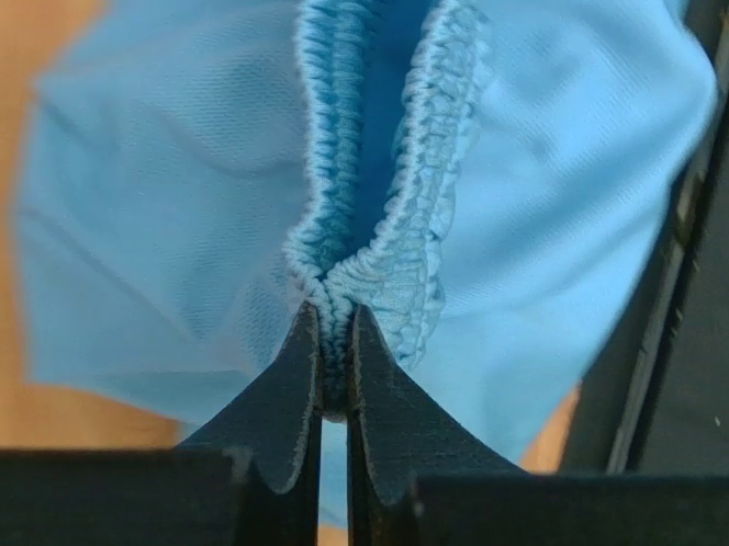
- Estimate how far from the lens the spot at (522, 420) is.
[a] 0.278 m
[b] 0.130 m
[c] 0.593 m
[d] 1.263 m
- a
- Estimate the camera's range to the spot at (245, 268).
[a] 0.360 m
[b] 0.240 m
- b
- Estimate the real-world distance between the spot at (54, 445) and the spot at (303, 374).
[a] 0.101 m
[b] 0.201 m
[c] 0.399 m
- b
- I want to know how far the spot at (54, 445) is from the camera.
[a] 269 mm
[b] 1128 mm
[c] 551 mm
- a
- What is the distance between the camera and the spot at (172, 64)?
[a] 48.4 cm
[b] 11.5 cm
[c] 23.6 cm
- c
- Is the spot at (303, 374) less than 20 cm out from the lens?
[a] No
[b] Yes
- b
